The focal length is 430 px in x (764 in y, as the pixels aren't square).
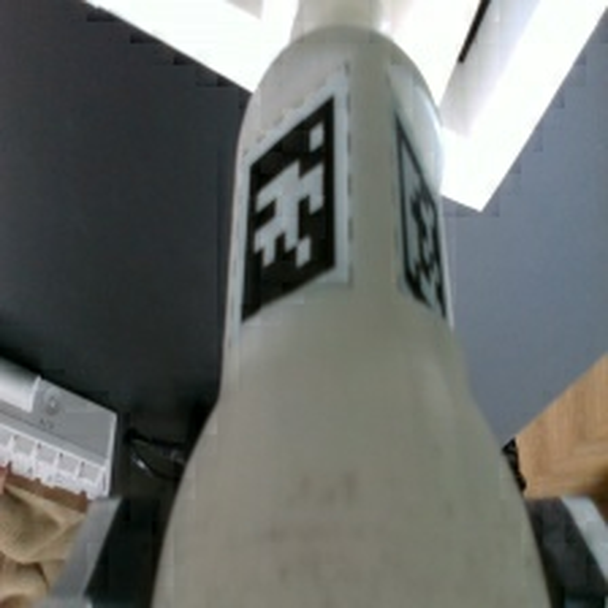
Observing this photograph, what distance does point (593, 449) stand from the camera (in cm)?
205.6

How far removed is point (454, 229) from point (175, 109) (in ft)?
0.531

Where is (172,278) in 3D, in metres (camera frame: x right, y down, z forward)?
(-0.097, -0.008, 0.306)

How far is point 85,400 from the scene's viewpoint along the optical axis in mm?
416

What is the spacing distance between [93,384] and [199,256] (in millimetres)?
178

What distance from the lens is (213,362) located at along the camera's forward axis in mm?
357

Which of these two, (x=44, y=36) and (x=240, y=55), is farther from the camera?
(x=44, y=36)

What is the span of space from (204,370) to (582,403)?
199.4 centimetres

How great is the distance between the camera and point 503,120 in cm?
17.2

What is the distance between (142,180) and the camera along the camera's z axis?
0.260m

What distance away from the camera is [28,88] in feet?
0.767

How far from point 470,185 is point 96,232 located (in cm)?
23.6

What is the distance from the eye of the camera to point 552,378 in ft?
1.033

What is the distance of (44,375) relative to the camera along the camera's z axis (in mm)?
403

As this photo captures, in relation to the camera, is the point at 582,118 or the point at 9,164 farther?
the point at 9,164

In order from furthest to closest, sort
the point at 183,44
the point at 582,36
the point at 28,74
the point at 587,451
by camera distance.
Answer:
1. the point at 587,451
2. the point at 28,74
3. the point at 183,44
4. the point at 582,36

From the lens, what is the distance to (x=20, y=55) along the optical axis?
8.80 inches

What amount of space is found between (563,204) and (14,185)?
0.328 metres

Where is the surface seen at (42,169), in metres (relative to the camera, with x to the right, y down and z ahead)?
(-0.164, -0.045, 0.264)

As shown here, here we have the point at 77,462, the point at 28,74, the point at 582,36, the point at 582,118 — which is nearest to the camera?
the point at 582,36

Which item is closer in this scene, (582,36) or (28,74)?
(582,36)

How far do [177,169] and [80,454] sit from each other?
9.57 inches

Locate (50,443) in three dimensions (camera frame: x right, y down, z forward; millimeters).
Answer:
(-237, 75, 395)
